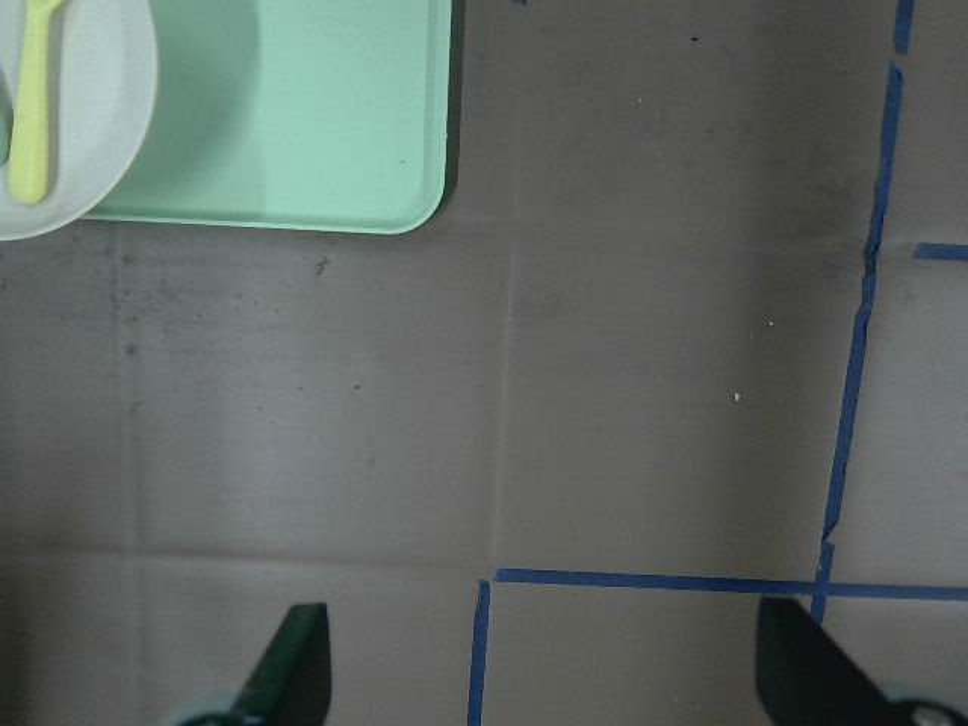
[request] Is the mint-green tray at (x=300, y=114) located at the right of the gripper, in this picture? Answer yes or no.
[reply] No
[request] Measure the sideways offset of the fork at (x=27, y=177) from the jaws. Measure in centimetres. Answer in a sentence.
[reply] To line the gripper up with the fork at (x=27, y=177), it needs to move 29.2 centimetres to the left.
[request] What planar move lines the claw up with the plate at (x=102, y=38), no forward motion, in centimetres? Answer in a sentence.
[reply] The end effector points straight at the plate at (x=102, y=38) after shifting 24.7 centimetres to the left and 22.7 centimetres up.
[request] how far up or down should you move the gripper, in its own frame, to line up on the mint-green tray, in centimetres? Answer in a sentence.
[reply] To bring the jaws onto the mint-green tray vertically in the wrist view, the gripper should travel 18.3 centimetres up.
